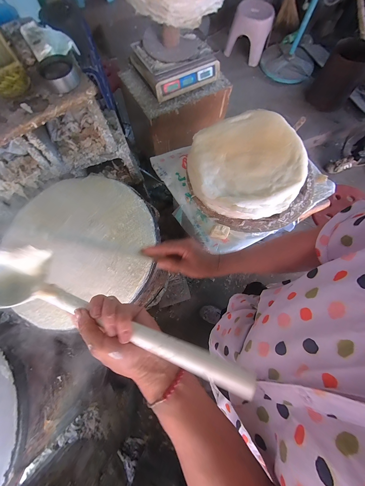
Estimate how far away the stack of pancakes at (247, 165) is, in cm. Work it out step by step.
Opposite edges: (186, 165), (308, 164)
Real size ~ 41.5 cm
Apparent size = sqrt((308 - 186)**2 + (165 - 164)**2) = 122 px
Focal length ~ 190 px
Depth = focal length * real size / apparent size = 190 * 41.5 / 122 = 64.6 cm
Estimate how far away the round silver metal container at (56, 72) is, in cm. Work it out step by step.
Opposite edges: (48, 56), (72, 90)
Real size ~ 9.0 cm
Apparent size = sqrt((72 - 48)**2 + (90 - 56)**2) = 42 px
Depth = focal length * real size / apparent size = 190 * 9.0 / 42 = 40.7 cm
